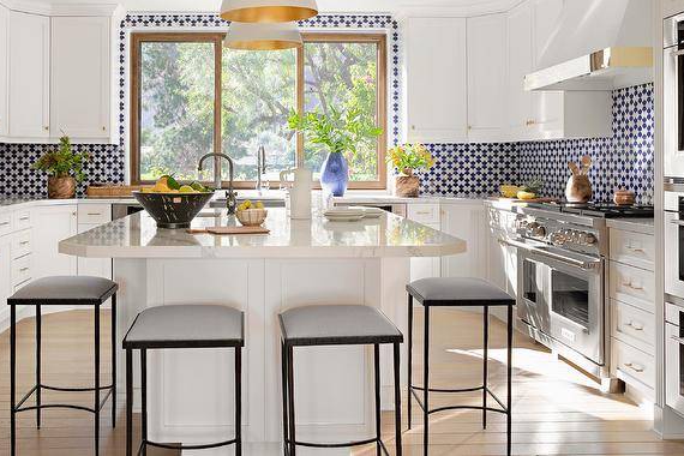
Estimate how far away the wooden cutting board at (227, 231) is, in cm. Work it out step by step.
Edges: (185, 230), (269, 230)
True size ≈ 32.5 cm
Apparent size = 269 − 185 = 84 px
Focal length ≈ 700 px
Distance from the camera = focal length × true size / apparent size = 700 × 32.5 / 84 = 270.8 cm
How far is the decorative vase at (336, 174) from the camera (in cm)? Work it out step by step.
Edges: (336, 152), (332, 196)
True size ≈ 34.6 cm
Apparent size = √((336 − 332)² + (196 − 152)²) = 44 px
Distance from the camera = focal length × true size / apparent size = 700 × 34.6 / 44 = 550.5 cm
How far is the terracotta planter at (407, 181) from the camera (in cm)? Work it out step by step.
Edges: (407, 168), (407, 197)
True size ≈ 24.9 cm
Apparent size = 197 − 168 = 29 px
Distance from the camera = focal length × true size / apparent size = 700 × 24.9 / 29 = 601.0 cm
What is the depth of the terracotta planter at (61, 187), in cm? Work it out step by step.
Edges: (47, 187), (75, 187)
True size ≈ 23.7 cm
Apparent size = 75 − 47 = 28 px
Distance from the camera = focal length × true size / apparent size = 700 × 23.7 / 28 = 592.5 cm
